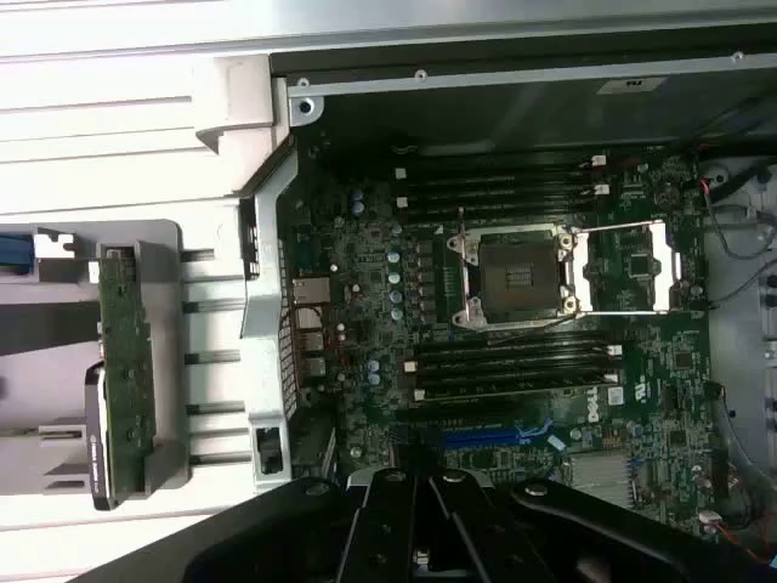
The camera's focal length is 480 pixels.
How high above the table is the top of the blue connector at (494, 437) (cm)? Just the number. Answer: 2.6
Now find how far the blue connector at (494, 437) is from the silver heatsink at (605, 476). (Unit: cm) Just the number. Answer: 8.8
